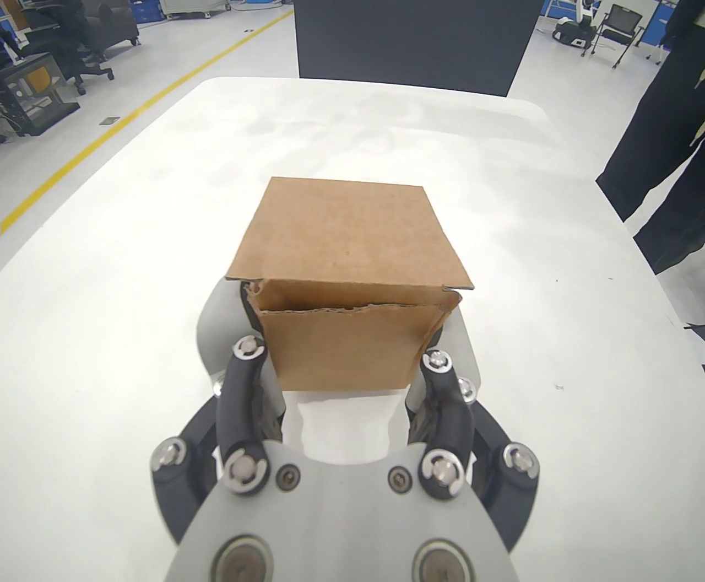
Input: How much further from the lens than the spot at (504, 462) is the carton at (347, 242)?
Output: 31 mm
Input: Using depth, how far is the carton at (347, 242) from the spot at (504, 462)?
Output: 85 mm
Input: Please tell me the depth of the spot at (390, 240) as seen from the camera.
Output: 104 mm
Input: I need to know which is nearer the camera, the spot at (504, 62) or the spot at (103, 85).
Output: the spot at (504, 62)
